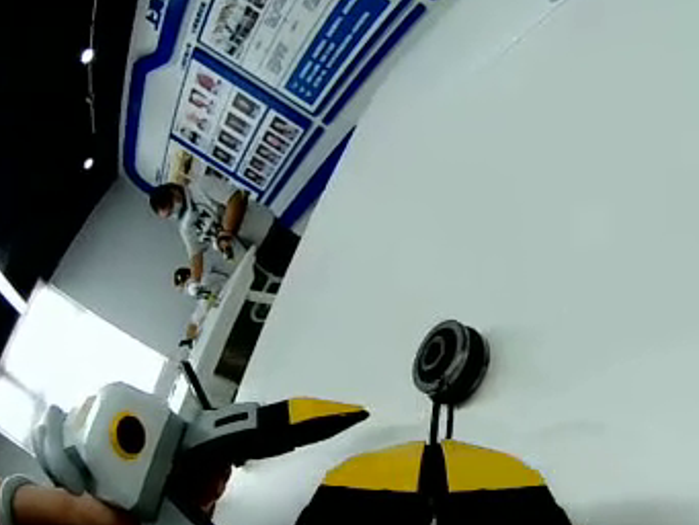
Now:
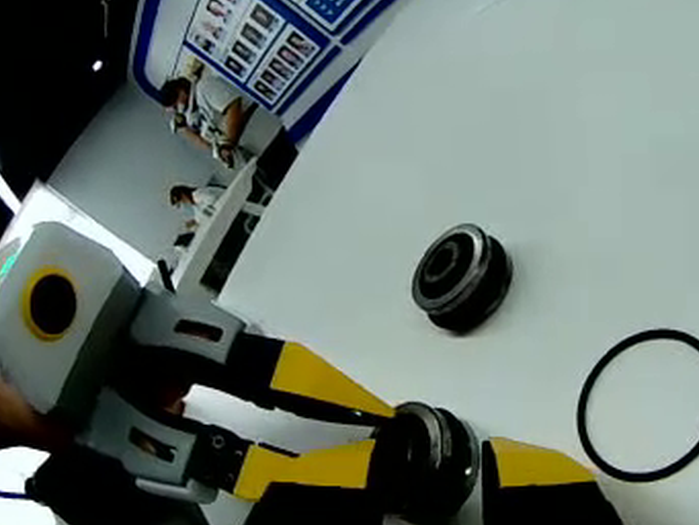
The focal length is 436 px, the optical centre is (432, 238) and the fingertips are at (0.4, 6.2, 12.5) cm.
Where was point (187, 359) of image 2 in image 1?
[229, 439]
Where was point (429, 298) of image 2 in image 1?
[425, 382]
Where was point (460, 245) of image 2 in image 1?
[445, 338]
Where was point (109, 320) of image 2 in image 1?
[166, 444]
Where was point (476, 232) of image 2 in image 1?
[457, 326]
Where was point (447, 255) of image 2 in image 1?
[437, 347]
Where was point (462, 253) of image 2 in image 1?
[447, 345]
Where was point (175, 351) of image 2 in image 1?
[219, 438]
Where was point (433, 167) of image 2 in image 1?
[421, 262]
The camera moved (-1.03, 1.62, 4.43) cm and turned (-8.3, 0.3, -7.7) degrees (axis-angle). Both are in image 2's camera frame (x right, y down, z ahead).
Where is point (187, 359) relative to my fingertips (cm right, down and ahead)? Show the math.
Same point in image 1: (229, 439)
Lens distortion: too large to triangulate
Depth ≈ 15.3 cm
Right of the camera ≈ -10.0 cm
Down from the camera ≈ 5.0 cm
Offset = (right, down, depth) - fingertips = (-10.0, 5.0, 15.3) - (0.4, 6.2, 12.5) = (-10.4, -1.2, 2.8) cm
Between the fingers? no
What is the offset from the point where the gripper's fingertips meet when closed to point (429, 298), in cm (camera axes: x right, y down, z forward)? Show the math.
Same point in image 1: (425, 382)
Lens distortion: small
With the camera's turn undone = (425, 382) rotated by (8.3, -0.3, 7.7) degrees = (409, 313)
Shift in x = 409 - 429 = -20 px
Pixels from centre = 409 - 432 = -23 px
Depth = (focal length × move right - pixels from centre × move ahead) / shift = (436 × (-1.03) - (-23) × 4.43) / (-20) = (-449.08 - (-101.89)) / (-20) = -347.19 / (-20) = 17.4 cm
Right of the camera = (x - centre x) × depth / focal length = (429 - 432) × 17.4 / 436 = -0.1 cm
Down from the camera = (y - centre y) × depth / focal length = (298 - 238) × 17.4 / 436 = 2.4 cm
Offset = (right, down, depth) - fingertips = (-0.1, 2.4, 17.4) - (0.4, 6.2, 12.5) = (-0.5, -3.8, 4.9) cm
Between the fingers? no
